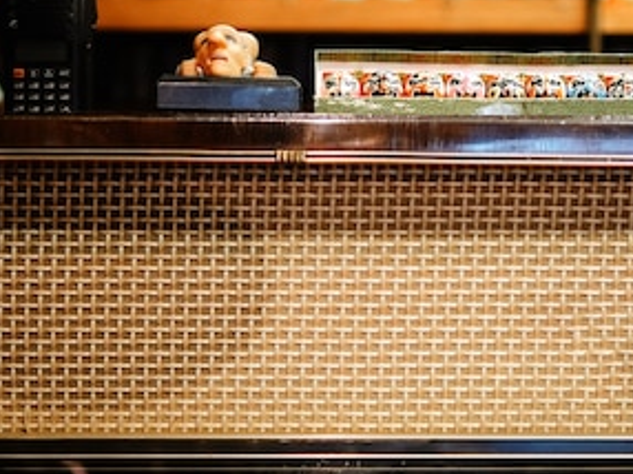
<question>How far is the radio speaker grille @ (x=291, y=300) from the vintage radio @ (x=288, y=417)? Tell me briefly.</question>
<answer>The vintage radio @ (x=288, y=417) lies at a distance from the radio speaker grille @ (x=291, y=300) of about 7cm.</answer>
<question>How far away does the radio speaker grille sit from the point where this was shot? Tell me briefly.</question>
<answer>The camera sees the radio speaker grille at a depth of 125cm.</answer>
<question>The small ceramic figurine @ (x=224, y=56) length? Tell me briefly.</question>
<answer>At its longest, the small ceramic figurine @ (x=224, y=56) measures roughly 6cm.</answer>
